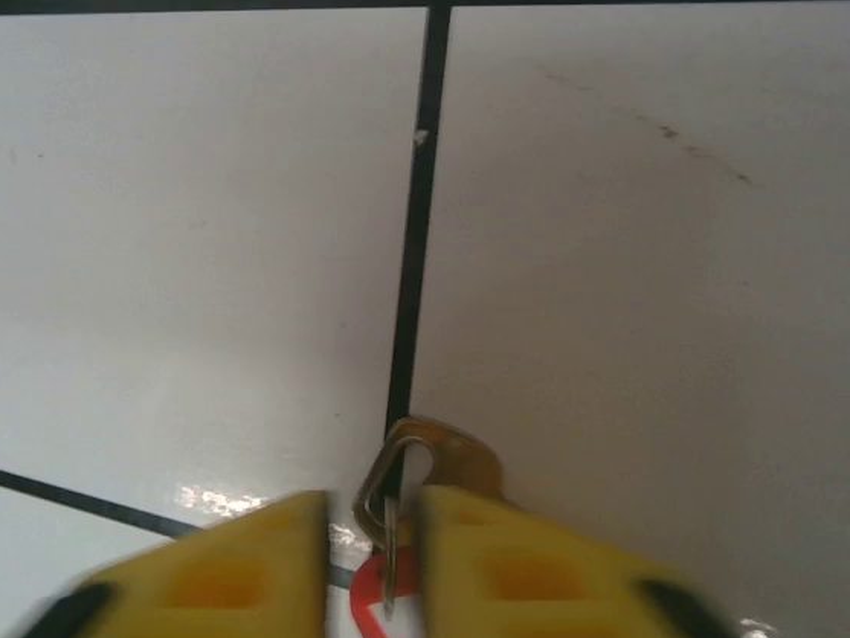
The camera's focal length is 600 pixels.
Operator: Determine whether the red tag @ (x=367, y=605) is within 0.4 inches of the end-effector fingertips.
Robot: no
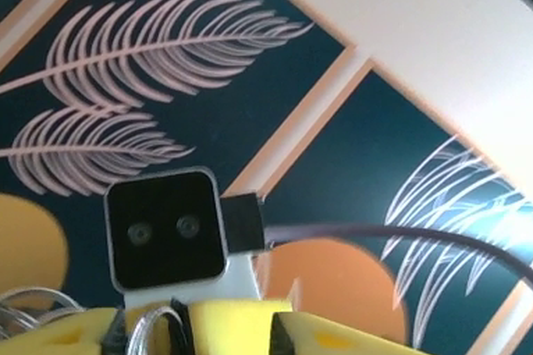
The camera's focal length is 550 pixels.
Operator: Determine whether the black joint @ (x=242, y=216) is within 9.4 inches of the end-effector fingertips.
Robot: yes
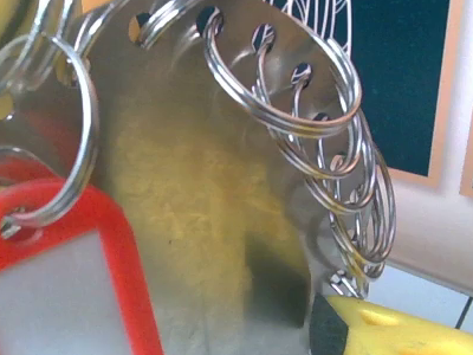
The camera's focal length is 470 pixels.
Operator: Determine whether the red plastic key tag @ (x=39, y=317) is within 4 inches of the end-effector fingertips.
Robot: yes
